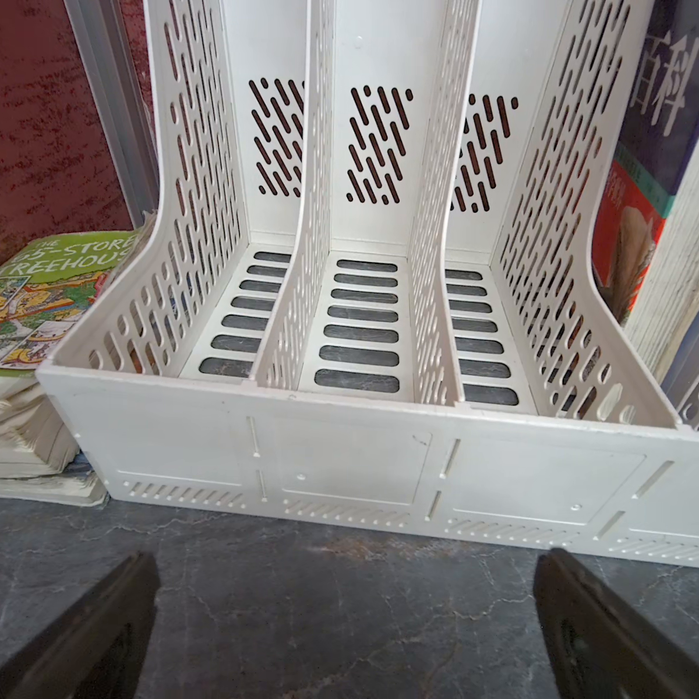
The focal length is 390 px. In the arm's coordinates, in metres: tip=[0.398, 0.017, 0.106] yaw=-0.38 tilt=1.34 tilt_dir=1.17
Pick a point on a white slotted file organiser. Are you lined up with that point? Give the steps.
White slotted file organiser: at (368, 357)
Spot straight below the gripper: (333, 677)
Gap right in the picture ~ 0.021 m
Gap up in the picture ~ 0.172 m
Picture right, in the arm's axes = (cos(yaw), sin(yaw)) = (cos(-0.38), sin(-0.38)) = (0.929, -0.371)
Picture up, in the arm's axes = (-sin(yaw), cos(yaw)) = (0.371, 0.929)
Move = gap right * picture right + gap up * picture up = 0.021 * (0.929, -0.371) + 0.172 * (0.371, 0.929) = (0.083, 0.152) m
New position = tip + move = (0.398, 0.017) + (0.083, 0.152) = (0.481, 0.169) m
Distance to move = sqrt(0.083**2 + 0.152**2) = 0.173 m
Lined up (within 0.02 m)? 0.173 >= 0.02, so no
